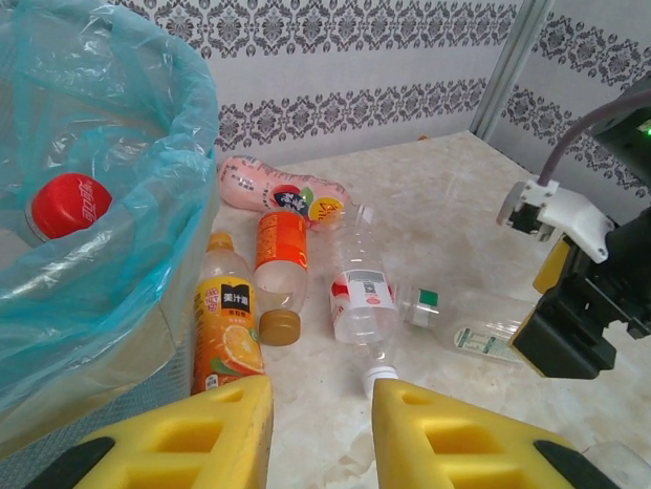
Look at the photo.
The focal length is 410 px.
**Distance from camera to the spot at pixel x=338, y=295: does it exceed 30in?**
no

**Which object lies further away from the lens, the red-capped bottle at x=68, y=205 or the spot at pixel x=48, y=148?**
spot at pixel x=48, y=148

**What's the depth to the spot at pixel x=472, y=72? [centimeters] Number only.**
79.7

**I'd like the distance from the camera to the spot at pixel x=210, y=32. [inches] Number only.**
19.2

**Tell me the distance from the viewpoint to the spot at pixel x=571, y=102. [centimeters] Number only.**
75.0

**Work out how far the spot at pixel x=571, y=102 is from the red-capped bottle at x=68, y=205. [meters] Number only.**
0.839

